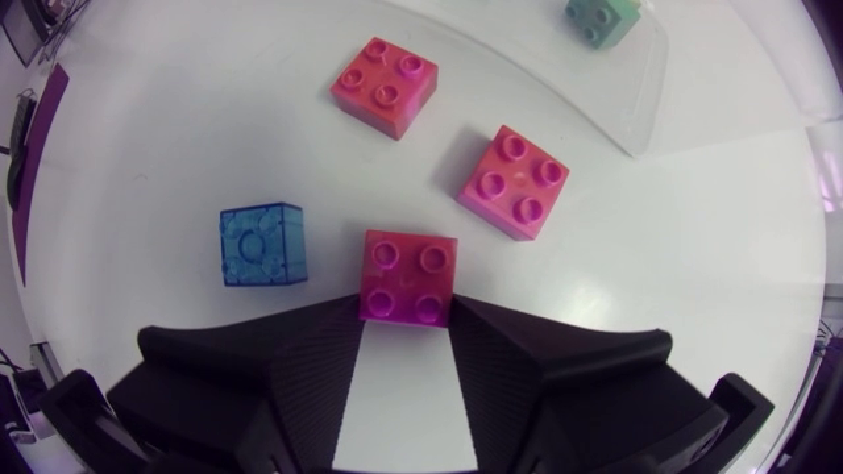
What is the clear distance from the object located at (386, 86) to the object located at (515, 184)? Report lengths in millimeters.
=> approx. 31 mm
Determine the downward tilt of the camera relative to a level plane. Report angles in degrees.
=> approx. 88 deg
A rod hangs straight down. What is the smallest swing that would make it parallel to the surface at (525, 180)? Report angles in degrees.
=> approx. 86 deg
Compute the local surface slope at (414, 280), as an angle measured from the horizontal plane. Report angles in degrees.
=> approx. 3 deg
